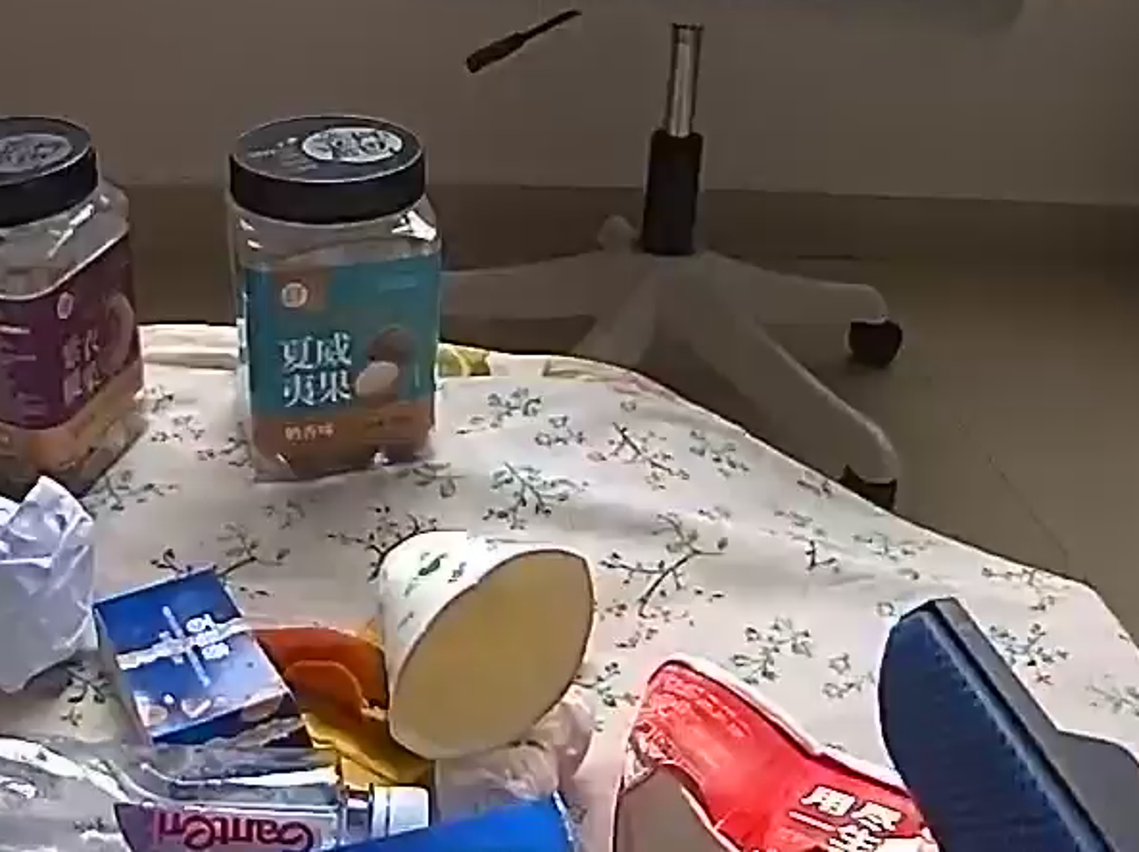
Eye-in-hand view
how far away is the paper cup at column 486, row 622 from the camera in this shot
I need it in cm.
Depth: 37.8 cm.
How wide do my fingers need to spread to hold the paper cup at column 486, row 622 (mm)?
Maybe 68 mm.
